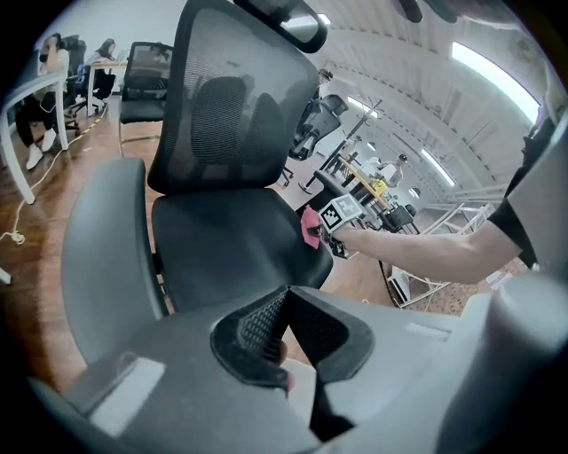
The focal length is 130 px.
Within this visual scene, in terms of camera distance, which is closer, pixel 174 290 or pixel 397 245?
pixel 174 290

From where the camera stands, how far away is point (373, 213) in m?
3.155

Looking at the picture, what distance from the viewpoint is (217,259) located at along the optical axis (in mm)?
278

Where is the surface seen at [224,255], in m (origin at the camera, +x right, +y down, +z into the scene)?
(-0.140, 0.071, 0.294)

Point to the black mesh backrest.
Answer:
(240, 105)

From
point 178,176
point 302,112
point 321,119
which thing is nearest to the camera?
point 178,176

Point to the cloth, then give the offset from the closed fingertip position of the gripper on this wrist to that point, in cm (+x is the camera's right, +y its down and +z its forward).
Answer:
(309, 218), offset (7.8, -7.8, 35.7)

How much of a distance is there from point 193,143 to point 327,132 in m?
1.510

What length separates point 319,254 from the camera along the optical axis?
458 millimetres

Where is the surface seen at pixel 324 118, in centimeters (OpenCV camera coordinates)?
(40.6, -110.8, 113.5)

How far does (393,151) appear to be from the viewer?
3.287 meters

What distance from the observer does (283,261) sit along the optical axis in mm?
374

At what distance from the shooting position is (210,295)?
22.3 centimetres

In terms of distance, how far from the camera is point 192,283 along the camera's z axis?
0.216 meters

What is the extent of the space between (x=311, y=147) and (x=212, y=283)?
1.592m

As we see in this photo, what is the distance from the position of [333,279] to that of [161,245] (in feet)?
4.253

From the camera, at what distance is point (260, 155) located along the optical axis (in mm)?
416

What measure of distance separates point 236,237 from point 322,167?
1805 mm

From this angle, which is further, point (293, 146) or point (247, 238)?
point (293, 146)
